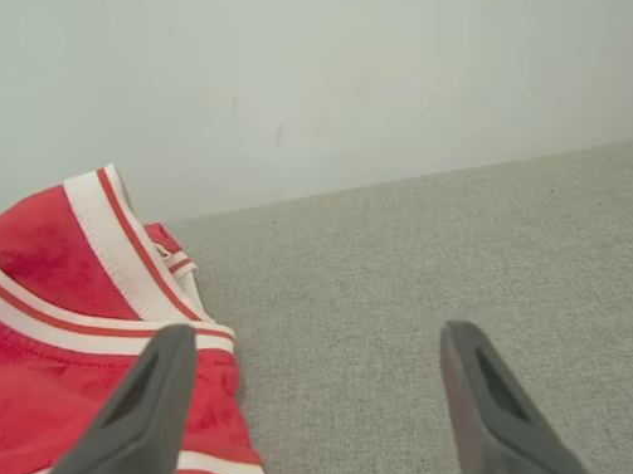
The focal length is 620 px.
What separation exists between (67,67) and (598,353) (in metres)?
0.50

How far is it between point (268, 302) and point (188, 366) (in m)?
0.21

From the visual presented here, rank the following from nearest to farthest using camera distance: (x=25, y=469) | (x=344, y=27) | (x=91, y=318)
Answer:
1. (x=25, y=469)
2. (x=91, y=318)
3. (x=344, y=27)

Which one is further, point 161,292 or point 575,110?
point 575,110

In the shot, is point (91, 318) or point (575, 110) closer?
point (91, 318)

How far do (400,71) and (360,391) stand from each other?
0.38 meters

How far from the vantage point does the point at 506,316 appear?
0.26 meters

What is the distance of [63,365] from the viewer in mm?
235

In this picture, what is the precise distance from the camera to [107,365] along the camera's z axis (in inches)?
9.35

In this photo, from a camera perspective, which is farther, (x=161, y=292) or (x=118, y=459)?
(x=161, y=292)

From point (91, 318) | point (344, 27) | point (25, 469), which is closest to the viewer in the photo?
point (25, 469)

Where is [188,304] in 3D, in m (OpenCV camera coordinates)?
(-0.055, 0.029, 0.264)

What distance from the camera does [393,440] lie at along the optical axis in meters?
0.22

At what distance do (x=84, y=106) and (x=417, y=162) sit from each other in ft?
1.02

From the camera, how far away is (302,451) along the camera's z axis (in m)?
0.22

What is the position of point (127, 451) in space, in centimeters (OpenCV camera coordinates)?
(-2.4, 2.8, 7.9)

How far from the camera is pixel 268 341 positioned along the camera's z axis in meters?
0.28

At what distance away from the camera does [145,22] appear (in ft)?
1.77

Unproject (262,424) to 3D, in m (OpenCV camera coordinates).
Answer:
(-0.021, 0.072, 0.234)

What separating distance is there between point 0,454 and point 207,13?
1.418ft

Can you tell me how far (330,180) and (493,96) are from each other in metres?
0.17

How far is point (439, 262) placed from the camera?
1.020ft

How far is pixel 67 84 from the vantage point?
568mm
